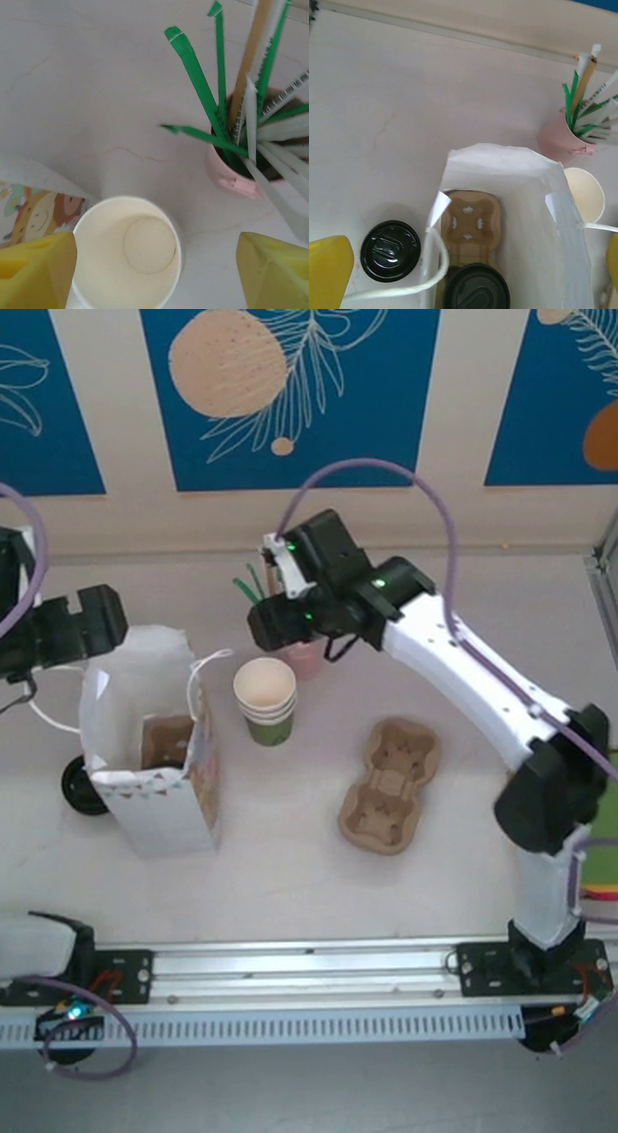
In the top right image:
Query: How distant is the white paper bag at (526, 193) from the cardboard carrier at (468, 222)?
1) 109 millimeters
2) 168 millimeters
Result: 2
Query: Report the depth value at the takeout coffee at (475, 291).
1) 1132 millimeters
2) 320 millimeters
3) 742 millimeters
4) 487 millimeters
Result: 2
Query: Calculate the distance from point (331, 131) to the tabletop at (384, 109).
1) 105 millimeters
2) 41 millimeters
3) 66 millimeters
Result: 1
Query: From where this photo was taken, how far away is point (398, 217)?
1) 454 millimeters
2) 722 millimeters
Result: 1
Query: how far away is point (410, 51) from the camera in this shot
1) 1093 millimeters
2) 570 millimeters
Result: 2
